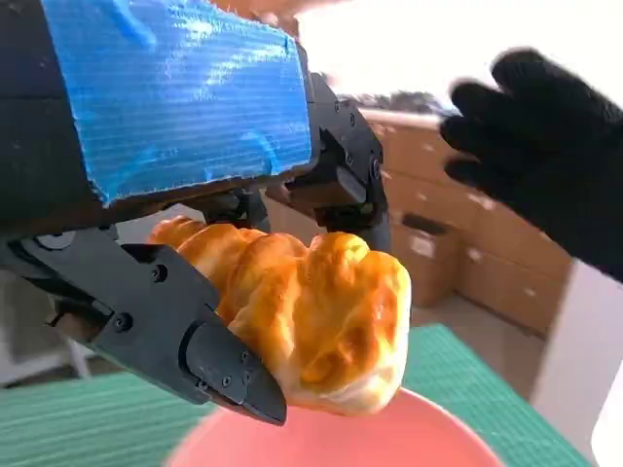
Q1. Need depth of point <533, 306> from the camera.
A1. Around 1.579 metres.

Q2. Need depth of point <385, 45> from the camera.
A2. Around 2.405 metres.

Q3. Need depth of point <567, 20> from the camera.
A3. Around 1.592 metres.

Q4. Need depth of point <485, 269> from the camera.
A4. Around 1.740 metres.

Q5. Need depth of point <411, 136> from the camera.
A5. Around 1.981 metres.

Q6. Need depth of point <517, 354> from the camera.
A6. Around 1.483 metres.

